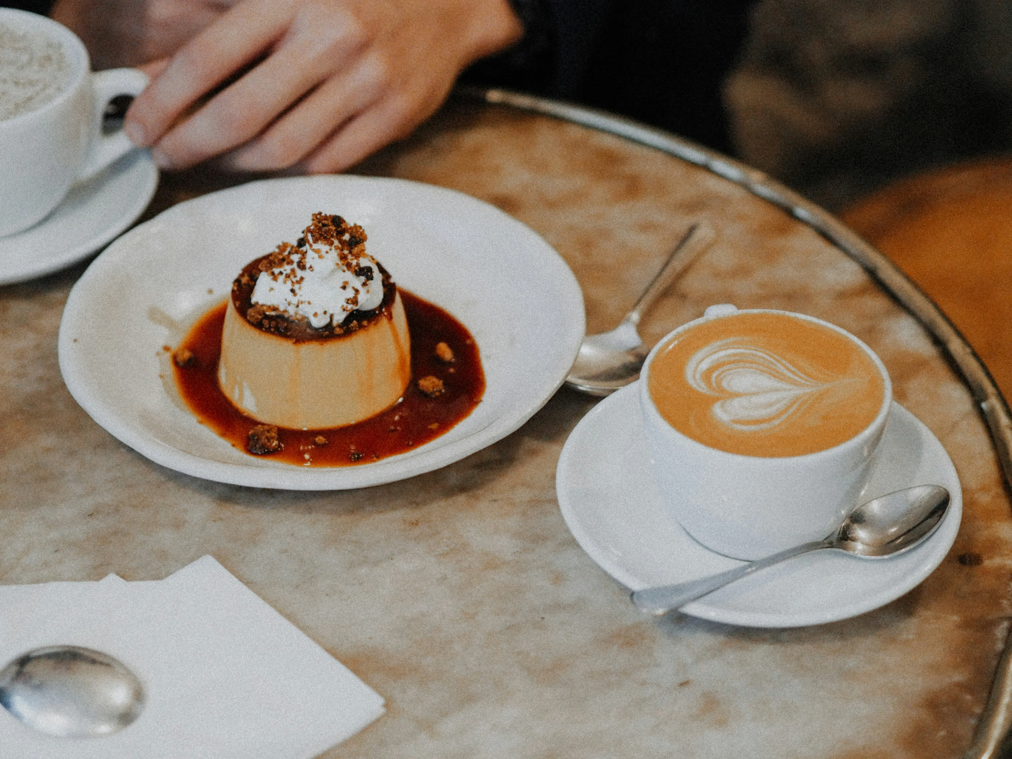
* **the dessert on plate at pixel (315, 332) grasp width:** 8.3 cm.
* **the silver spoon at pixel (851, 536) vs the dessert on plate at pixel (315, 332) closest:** The silver spoon.
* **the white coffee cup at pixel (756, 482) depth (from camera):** 55.1 cm.
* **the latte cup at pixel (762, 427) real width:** 9.1 cm.
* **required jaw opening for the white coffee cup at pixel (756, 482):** 8.8 cm.
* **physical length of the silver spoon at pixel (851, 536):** 11.9 cm.
